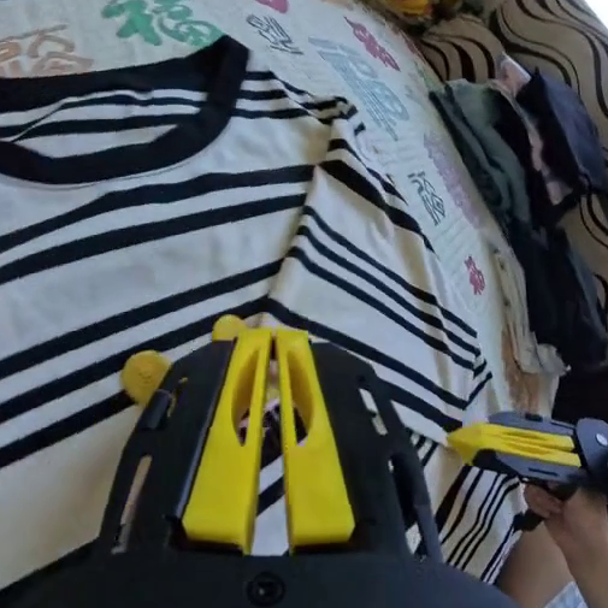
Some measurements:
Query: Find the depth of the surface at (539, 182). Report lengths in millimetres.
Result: 586 mm
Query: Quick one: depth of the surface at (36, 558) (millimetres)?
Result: 91 mm
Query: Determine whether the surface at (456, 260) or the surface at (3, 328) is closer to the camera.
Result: the surface at (3, 328)
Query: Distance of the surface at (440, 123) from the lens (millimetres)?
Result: 604 mm
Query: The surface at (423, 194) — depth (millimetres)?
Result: 403 mm
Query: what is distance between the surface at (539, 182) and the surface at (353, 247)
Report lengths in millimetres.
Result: 590 mm
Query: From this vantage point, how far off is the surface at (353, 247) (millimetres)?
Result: 271 mm
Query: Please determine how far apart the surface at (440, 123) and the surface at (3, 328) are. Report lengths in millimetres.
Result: 742 mm
